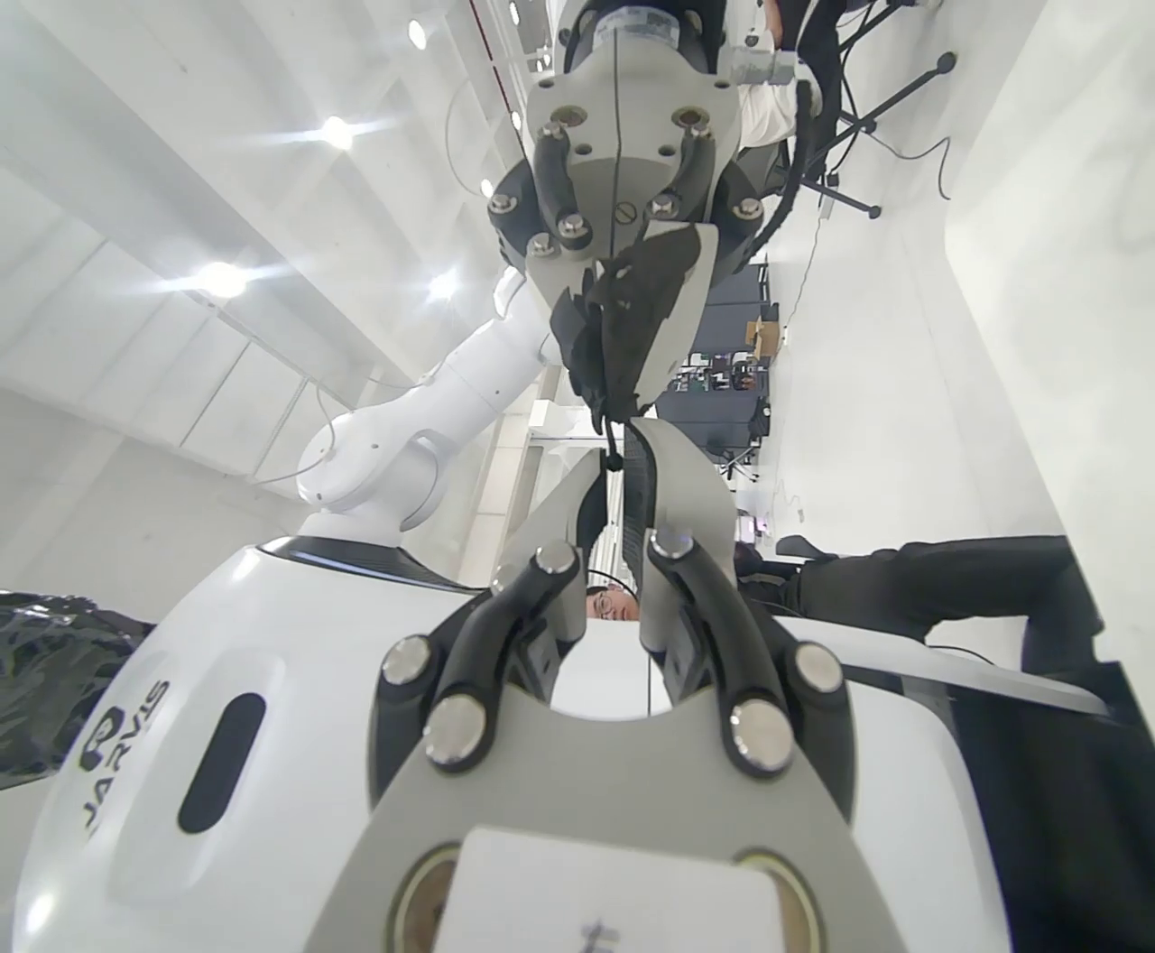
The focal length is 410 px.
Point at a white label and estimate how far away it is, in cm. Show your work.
Pixel: (523, 892)
Opposite edges: (450, 890), (775, 890)
Apparent span = 775 - 450 = 325 px
True span: about 3.7 cm
Depth = focal length * true span / apparent span = 410 * 3.7 / 325 = 4.7 cm
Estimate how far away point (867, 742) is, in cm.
25.6
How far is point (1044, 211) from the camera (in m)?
0.225
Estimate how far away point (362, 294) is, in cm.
387.5
